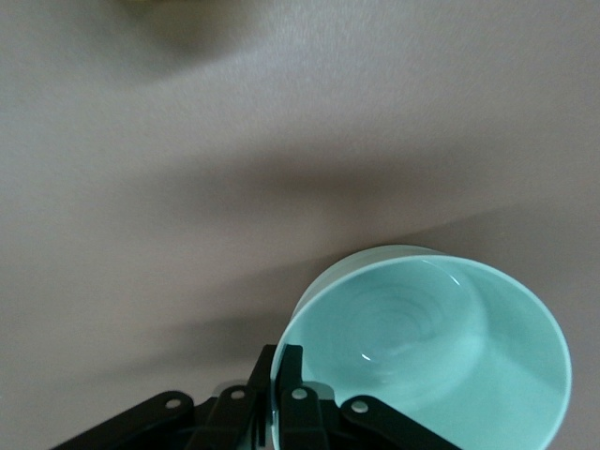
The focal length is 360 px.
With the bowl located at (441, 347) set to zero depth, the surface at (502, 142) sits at -33 millimeters.
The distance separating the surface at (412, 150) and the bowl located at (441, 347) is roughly 98 millimeters.
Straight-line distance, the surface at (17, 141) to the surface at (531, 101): 205 millimeters.
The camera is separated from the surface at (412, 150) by 146 millimeters.
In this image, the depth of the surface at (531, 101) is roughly 139 millimeters.
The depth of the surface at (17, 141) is 148 millimeters.
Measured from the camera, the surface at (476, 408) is 160 millimeters away.
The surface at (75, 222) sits 159 millimeters from the camera.
